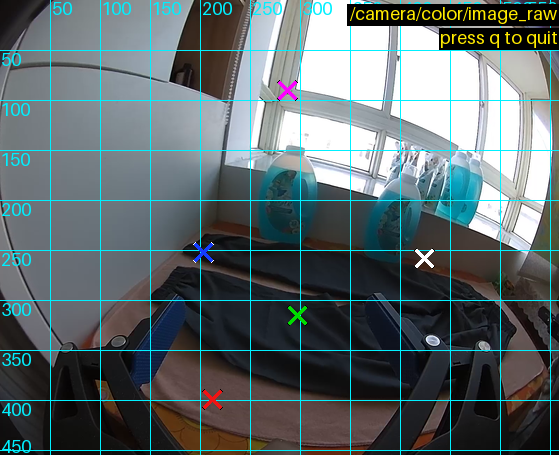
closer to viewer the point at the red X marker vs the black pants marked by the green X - The point at the red X marker
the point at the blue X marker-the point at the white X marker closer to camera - The point at the blue X marker
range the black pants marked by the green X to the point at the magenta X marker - 126 centimeters
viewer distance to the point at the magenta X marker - 111 centimeters
